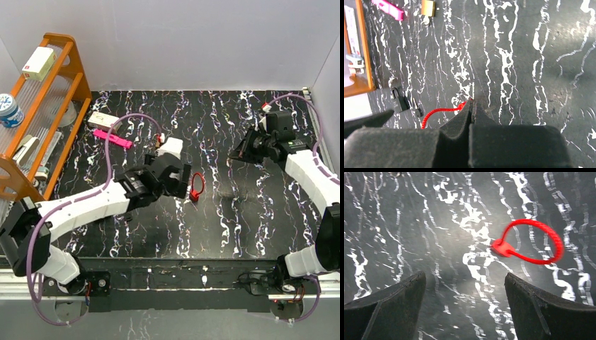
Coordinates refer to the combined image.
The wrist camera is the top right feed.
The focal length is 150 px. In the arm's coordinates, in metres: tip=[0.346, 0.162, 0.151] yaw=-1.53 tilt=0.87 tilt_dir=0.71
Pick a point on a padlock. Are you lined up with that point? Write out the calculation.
Padlock: at (399, 98)
Going straight down, the gripper lands at: (523, 80)
Offset right in the picture ≈ -0.402 m
Offset up in the picture ≈ -0.102 m
Picture right, in the arm's axes = (cos(yaw), sin(yaw)) = (cos(-1.53), sin(-1.53)) = (0.041, -0.999)
Picture up, in the arm's axes = (-sin(yaw), cos(yaw)) = (0.999, 0.041)
Move = offset right × picture right + offset up × picture up = -0.402 × (0.041, -0.999) + (-0.102) × (0.999, 0.041) = (-0.118, 0.397) m
Target = tip + move = (0.346, 0.162) + (-0.118, 0.397) = (0.228, 0.559) m
Distance to move = √((-0.118)² + 0.397²) = 0.414 m
Lined up (within 0.02 m)? 0.414 ≥ 0.02, so no
